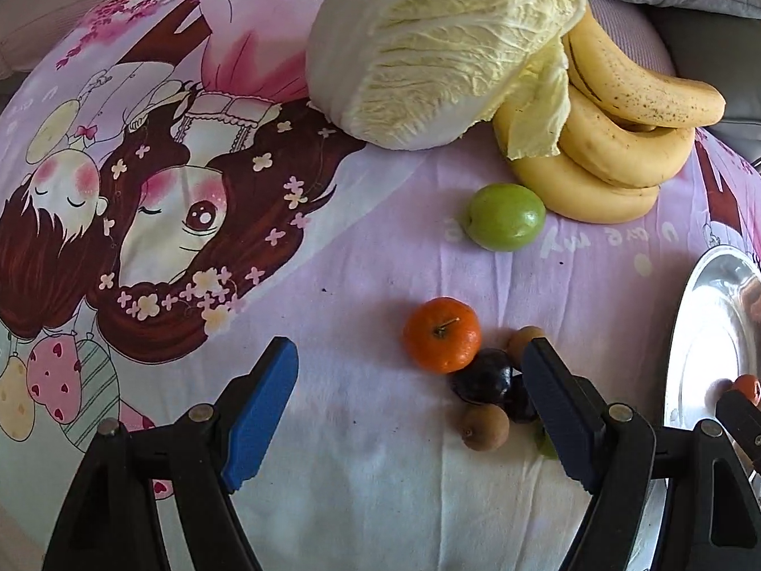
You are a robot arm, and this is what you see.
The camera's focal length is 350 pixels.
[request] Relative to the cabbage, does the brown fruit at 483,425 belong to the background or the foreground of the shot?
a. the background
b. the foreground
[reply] a
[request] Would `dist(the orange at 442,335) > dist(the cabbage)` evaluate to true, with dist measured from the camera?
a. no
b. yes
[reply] b
